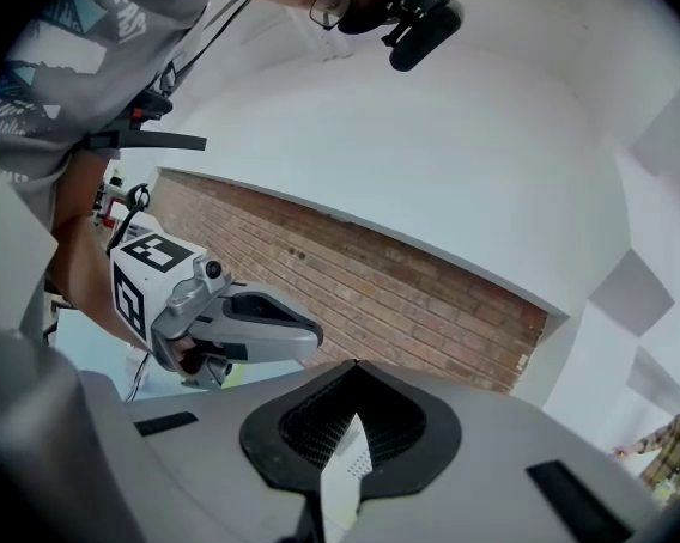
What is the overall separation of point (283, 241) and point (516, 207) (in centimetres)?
100.5

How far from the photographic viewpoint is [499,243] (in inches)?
17.40

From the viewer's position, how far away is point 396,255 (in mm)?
695

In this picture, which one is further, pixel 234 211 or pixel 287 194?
pixel 234 211

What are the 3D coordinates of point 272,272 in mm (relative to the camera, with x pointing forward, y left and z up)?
(914, 349, -3)

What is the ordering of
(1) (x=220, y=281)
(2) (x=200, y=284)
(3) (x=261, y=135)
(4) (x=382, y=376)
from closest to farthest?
(4) (x=382, y=376), (2) (x=200, y=284), (1) (x=220, y=281), (3) (x=261, y=135)

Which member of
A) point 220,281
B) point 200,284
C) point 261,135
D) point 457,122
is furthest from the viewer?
point 261,135

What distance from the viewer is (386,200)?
0.604 m

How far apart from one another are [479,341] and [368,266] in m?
0.524

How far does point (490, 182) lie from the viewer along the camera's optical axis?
0.470 meters

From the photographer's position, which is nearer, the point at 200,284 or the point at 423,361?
the point at 200,284

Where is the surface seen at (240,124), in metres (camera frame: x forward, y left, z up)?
(1.166, 0.838, 1.194)

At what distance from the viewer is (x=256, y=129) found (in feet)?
3.380

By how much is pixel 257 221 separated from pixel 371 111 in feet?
2.774

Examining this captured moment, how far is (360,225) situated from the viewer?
76.9 centimetres

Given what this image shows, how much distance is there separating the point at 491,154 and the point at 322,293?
0.884 m

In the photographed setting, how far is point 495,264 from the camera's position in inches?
17.40

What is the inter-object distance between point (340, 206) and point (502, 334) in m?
0.782

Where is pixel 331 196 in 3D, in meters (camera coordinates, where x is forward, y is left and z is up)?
(0.692, 0.038, 0.297)

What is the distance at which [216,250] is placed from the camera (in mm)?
1139

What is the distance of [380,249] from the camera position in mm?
724

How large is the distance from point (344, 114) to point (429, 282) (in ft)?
2.983

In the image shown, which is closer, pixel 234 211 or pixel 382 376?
pixel 382 376
